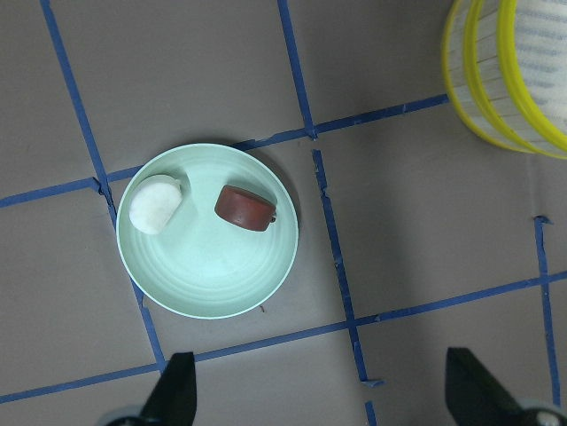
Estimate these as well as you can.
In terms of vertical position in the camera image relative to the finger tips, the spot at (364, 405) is further down.
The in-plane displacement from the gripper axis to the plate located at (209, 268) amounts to 10.4 cm to the left and 4.2 cm down.
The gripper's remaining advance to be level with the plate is 32.6 cm.
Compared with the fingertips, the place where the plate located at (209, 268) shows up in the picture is higher.
